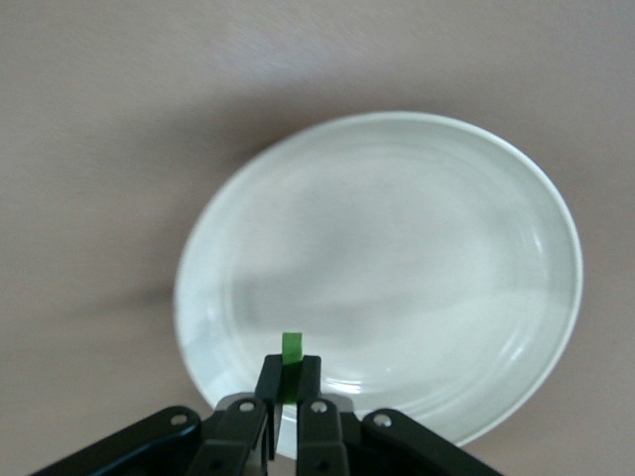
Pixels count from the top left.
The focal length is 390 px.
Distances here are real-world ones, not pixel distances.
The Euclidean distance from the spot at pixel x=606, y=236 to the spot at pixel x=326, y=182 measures 15.4cm.
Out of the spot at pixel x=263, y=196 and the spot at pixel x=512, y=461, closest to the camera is the spot at pixel x=263, y=196.
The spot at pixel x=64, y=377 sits 22.0cm from the camera.
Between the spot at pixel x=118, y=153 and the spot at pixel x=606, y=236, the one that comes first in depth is the spot at pixel x=118, y=153.
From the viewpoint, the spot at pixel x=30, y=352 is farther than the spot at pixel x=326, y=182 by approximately 3.2cm.
